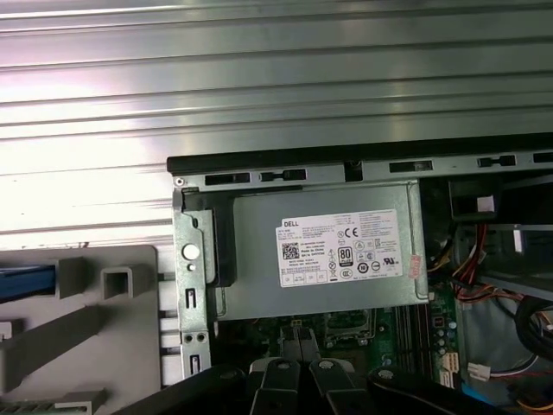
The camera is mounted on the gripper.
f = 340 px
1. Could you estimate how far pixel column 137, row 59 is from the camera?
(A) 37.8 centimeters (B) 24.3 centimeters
A
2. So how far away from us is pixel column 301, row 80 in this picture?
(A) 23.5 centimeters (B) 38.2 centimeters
B
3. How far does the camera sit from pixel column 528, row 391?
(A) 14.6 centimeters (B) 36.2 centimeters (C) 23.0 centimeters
B
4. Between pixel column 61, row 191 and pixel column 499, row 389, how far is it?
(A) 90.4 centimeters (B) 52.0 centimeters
B
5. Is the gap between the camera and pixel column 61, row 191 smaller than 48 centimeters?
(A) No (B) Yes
B
